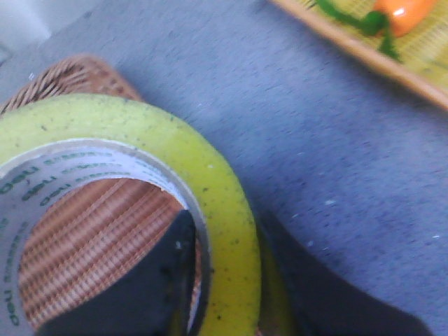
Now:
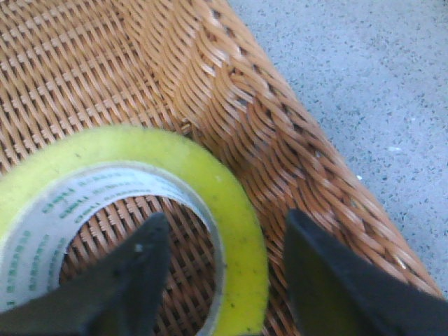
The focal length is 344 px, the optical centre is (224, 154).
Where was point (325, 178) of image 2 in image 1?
hidden
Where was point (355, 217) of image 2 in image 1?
hidden
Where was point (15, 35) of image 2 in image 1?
hidden
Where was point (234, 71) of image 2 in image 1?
hidden
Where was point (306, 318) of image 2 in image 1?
on the gripper
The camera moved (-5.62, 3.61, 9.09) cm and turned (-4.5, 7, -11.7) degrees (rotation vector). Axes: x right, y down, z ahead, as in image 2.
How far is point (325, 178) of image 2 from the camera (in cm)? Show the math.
Same point in image 1: hidden, so can't triangulate
Estimated depth ≈ 13.1 cm
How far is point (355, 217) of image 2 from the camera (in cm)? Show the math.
Same point in image 1: hidden, so can't triangulate
Estimated depth ≈ 12.5 cm
